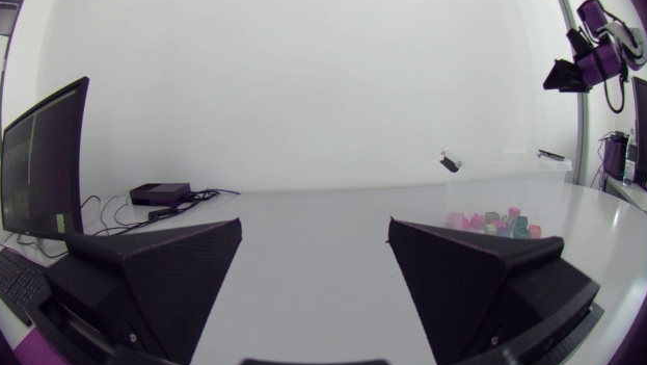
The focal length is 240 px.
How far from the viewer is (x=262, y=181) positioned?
812 millimetres

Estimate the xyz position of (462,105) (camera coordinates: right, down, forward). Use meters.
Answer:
(0.518, -0.272, 0.727)

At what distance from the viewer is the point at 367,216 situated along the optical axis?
0.589 m

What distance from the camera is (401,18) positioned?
2.123 ft

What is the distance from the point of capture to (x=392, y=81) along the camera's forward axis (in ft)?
2.343

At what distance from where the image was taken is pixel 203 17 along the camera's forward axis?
642 mm

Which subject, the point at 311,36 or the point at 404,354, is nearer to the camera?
the point at 404,354

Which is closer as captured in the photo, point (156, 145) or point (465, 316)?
point (465, 316)

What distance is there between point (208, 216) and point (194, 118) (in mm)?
389

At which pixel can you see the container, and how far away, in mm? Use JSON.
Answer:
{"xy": [511, 171], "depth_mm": 303}

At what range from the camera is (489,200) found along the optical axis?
34.0cm

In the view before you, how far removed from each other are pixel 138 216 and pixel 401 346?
0.786 m

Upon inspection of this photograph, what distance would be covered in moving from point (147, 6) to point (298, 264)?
1196 mm

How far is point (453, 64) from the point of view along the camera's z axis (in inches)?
27.04

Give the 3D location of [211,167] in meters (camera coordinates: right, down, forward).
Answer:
(-0.414, -0.049, 0.800)

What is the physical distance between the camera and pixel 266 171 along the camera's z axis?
31.55 inches

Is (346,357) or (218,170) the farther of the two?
(218,170)

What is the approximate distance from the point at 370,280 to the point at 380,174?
0.500 m
